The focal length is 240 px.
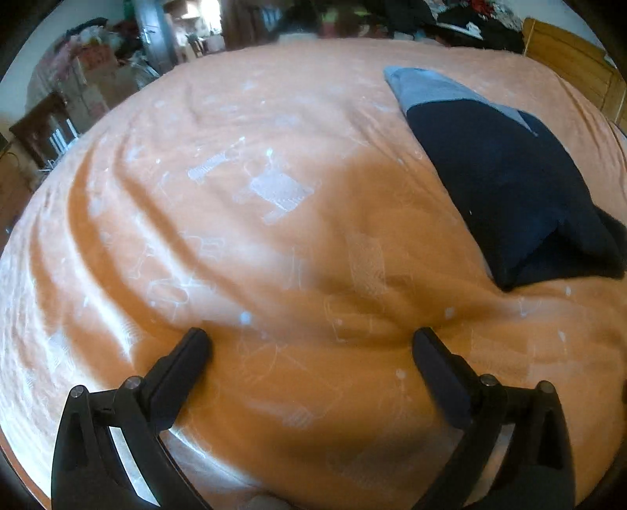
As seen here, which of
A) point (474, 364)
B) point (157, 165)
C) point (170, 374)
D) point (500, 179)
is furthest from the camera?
point (157, 165)

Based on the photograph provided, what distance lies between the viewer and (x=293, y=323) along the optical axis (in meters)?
0.116

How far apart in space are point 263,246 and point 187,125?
0.738 ft

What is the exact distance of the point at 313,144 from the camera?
0.625ft

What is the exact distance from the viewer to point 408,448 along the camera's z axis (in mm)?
82

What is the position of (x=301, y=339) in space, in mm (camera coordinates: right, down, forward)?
(-6, 38, 114)

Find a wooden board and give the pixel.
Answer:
(568,66)

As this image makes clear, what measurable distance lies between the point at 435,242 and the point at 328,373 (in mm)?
100

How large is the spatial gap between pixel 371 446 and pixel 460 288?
3.75 inches

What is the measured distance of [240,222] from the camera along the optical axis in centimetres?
14.7

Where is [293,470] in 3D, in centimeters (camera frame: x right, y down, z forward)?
(-0.9, 9.3, 7.9)

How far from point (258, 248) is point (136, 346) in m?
0.093

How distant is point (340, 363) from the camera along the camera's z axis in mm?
108

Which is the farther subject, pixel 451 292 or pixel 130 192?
pixel 130 192

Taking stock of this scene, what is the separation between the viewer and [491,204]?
0.138 m

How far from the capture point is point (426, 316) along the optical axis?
0.117m

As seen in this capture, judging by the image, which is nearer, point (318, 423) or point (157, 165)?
point (318, 423)

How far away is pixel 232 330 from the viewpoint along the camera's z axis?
117mm
